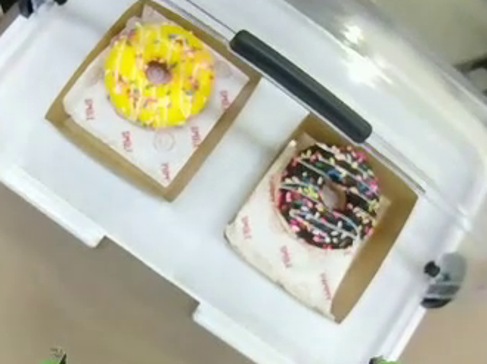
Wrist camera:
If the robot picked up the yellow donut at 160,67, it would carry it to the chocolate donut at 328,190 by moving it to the right in the frame.
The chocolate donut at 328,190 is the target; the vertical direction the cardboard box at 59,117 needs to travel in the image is down.
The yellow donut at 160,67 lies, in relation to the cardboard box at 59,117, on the right side of it in the image.
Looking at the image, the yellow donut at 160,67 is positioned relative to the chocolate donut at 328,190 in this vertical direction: up.
